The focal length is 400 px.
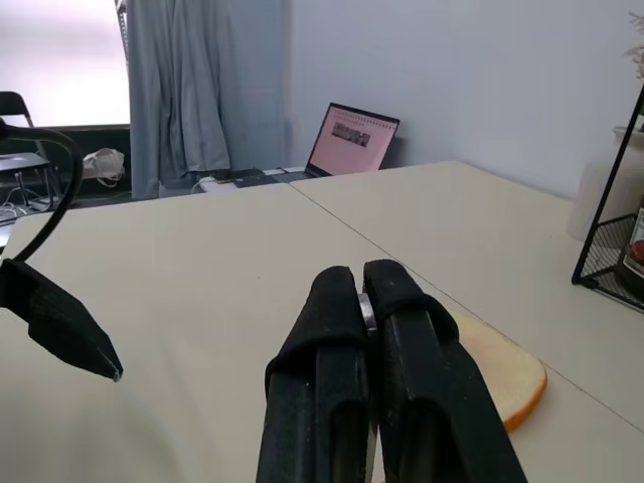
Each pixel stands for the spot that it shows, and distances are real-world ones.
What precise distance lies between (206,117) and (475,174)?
0.757 metres

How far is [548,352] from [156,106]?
1077 mm

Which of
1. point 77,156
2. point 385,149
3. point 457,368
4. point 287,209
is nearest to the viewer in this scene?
point 457,368

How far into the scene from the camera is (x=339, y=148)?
3.950ft

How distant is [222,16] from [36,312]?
1.151 meters

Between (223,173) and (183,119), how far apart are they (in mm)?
226

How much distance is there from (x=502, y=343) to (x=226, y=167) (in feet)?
3.553

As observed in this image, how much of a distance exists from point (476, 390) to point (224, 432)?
21.3cm

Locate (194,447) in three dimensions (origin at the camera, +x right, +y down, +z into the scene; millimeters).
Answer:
(-71, 118, 226)

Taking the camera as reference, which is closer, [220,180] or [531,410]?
[531,410]

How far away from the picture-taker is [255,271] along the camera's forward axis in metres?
0.415

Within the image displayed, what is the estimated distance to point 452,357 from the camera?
0.219 feet

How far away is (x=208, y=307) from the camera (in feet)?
1.149

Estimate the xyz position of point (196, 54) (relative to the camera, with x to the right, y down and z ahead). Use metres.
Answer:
(-0.332, -0.508, 1.073)

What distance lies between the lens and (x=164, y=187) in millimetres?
1235

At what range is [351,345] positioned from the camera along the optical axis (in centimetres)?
6.4

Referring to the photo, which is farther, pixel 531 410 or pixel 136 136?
pixel 136 136

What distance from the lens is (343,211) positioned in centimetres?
58.7

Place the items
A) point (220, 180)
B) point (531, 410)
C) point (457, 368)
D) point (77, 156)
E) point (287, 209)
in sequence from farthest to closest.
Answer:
point (220, 180) > point (287, 209) > point (531, 410) > point (77, 156) > point (457, 368)

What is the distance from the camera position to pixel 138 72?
1.028 m

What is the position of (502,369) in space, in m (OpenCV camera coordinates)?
(0.127, 0.089, 0.275)

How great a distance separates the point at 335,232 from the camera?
1.694 ft

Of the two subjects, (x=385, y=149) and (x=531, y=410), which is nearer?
(x=531, y=410)
